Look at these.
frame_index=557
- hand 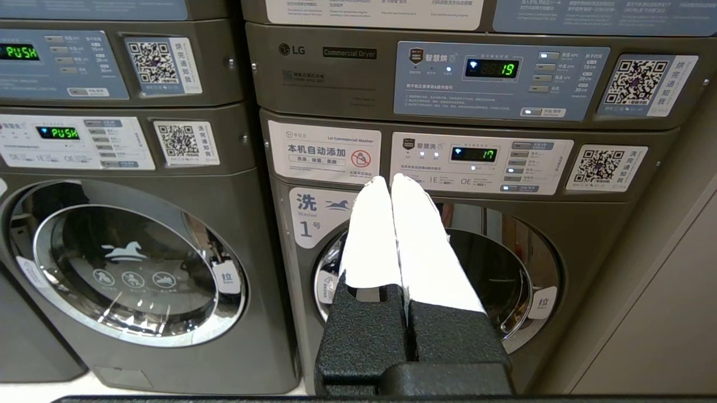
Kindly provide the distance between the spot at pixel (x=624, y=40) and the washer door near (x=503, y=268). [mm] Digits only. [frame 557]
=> 447
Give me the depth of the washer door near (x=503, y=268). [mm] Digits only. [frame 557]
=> 747
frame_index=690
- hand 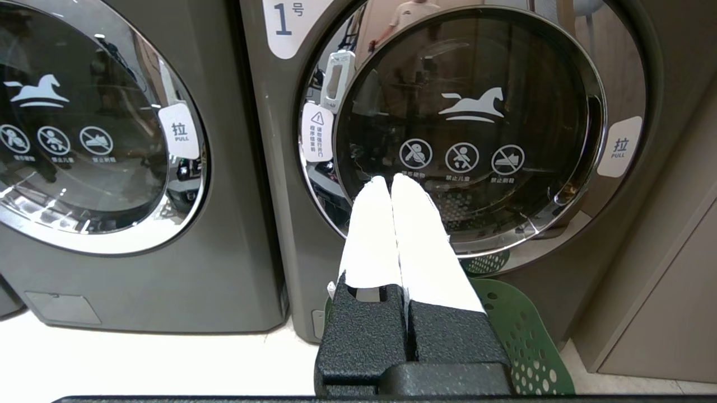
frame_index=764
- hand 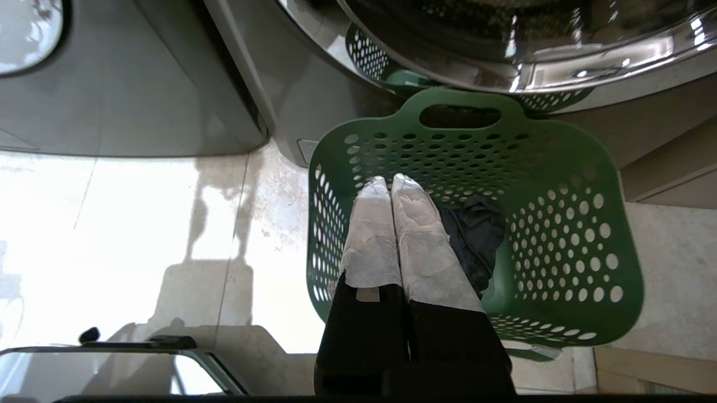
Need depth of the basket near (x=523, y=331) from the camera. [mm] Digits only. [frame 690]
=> 685
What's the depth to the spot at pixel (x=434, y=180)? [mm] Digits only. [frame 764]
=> 616
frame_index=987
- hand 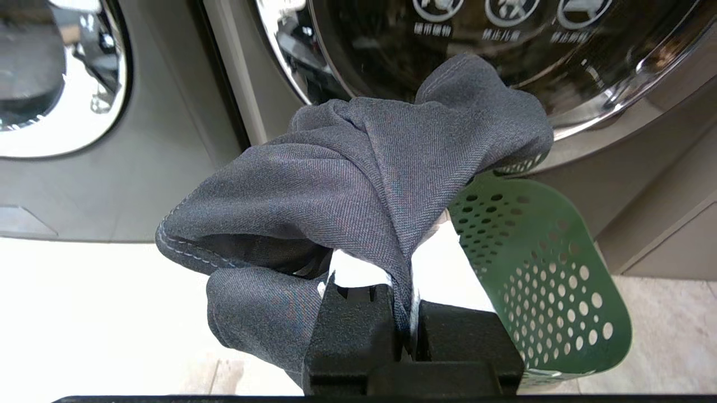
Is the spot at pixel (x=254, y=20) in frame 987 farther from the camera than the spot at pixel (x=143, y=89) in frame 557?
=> No
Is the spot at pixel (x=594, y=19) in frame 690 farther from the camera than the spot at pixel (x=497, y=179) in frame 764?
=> No
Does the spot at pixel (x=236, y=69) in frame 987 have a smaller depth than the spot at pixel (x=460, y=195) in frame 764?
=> Yes
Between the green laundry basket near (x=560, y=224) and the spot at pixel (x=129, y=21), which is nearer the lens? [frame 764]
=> spot at pixel (x=129, y=21)
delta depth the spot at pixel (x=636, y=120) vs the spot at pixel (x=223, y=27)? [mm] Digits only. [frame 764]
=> 68
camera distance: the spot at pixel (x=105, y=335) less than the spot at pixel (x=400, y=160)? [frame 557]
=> No
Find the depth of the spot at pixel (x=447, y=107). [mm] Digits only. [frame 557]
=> 532
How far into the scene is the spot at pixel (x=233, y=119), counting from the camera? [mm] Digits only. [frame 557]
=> 631
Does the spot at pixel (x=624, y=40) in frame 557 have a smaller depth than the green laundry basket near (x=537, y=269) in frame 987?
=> Yes
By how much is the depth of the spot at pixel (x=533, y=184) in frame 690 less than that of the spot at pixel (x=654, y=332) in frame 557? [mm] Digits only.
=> 221
